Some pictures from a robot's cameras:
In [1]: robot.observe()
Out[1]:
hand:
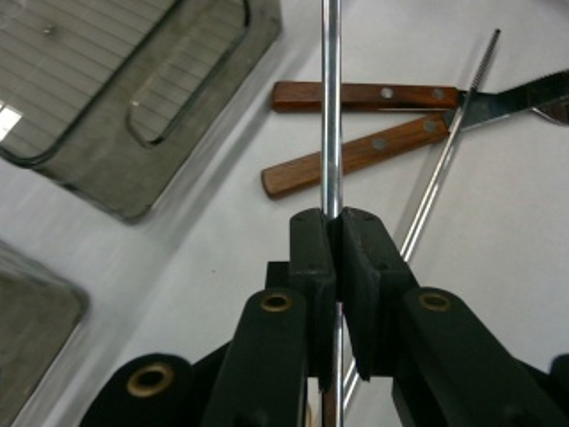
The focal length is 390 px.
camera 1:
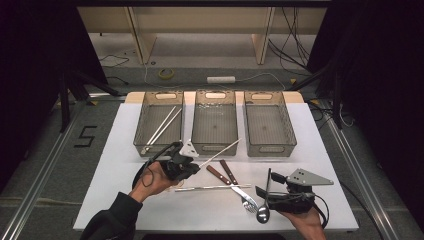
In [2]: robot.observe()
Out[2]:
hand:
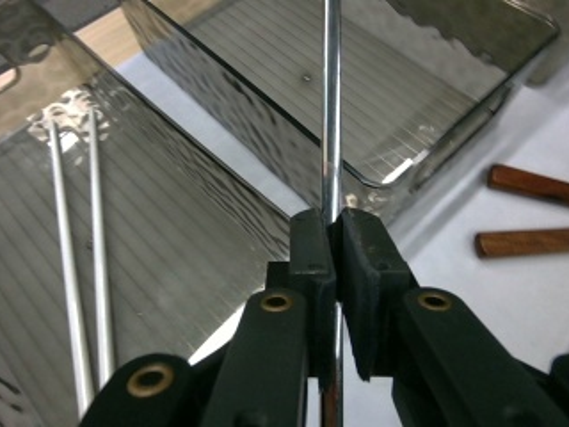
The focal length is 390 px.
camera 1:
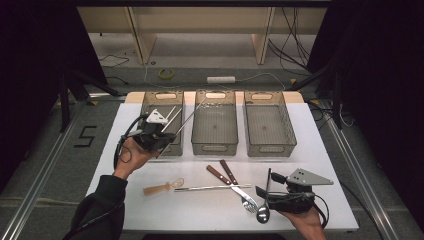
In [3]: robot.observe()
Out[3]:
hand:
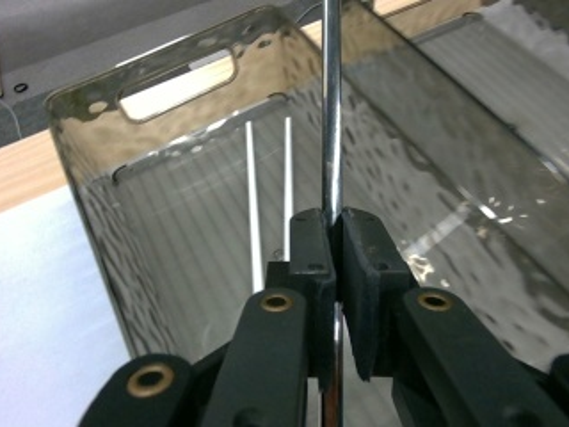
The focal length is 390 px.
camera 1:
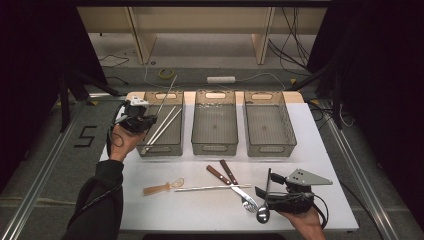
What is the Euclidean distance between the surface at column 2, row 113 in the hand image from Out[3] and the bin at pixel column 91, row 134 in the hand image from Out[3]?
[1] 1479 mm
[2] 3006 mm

1

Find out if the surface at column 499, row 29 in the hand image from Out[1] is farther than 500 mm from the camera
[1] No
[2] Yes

1

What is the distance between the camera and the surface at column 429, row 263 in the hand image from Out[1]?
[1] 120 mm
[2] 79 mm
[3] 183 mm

3

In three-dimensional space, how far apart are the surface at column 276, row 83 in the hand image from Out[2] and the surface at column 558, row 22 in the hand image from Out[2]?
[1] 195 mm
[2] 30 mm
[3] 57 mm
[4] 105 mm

1

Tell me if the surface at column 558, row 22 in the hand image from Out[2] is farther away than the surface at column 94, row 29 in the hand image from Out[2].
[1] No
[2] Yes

1

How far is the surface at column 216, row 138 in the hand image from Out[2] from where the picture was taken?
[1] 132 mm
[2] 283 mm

2

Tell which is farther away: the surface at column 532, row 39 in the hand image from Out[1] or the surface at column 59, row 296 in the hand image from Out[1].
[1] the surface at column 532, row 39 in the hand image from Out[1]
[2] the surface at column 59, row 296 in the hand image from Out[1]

1

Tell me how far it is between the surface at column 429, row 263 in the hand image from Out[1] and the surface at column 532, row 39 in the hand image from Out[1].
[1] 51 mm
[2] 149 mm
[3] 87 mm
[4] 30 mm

2

